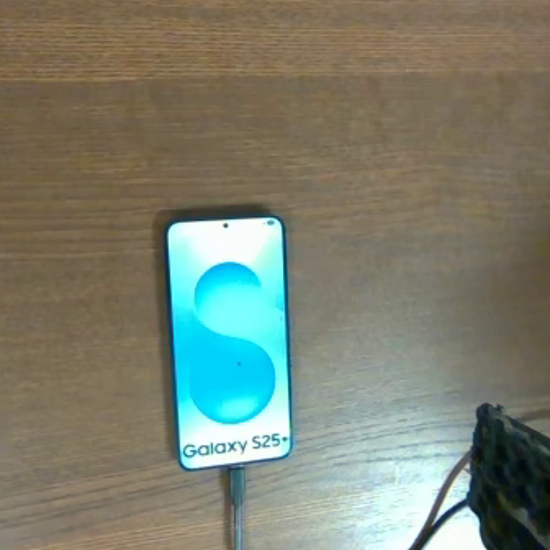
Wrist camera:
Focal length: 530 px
1. Please report the distance between the lens and the smartphone located at column 225, row 252.
a. 28 inches
b. 13 inches
b
2. Teleop here, how wide is the smartphone located at column 225, row 252 so I can set the jaws?
a. 6 inches
b. 3 inches
c. 2 inches
b
3. How long is the smartphone located at column 225, row 252, measured along its longest visible side?
a. 28 inches
b. 13 inches
c. 6 inches
c
